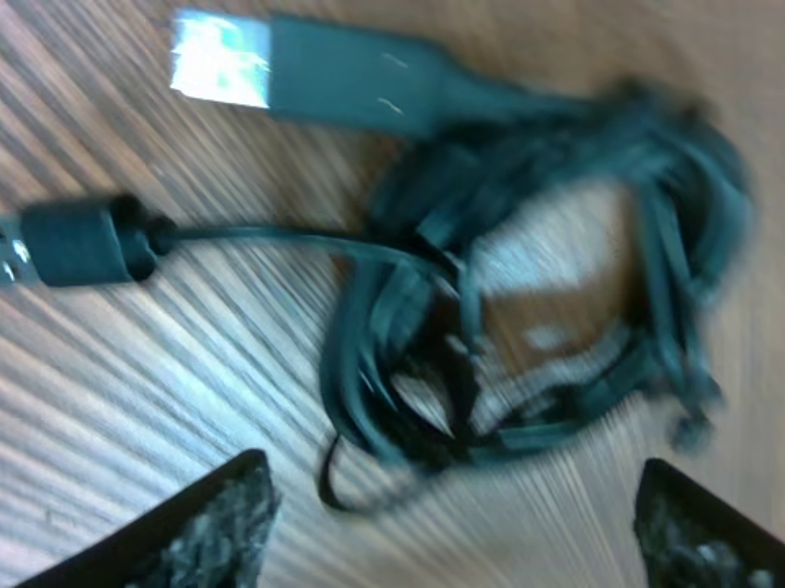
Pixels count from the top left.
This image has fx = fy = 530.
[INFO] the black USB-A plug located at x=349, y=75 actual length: 0.06 m
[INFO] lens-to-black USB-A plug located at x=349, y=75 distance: 0.09 m
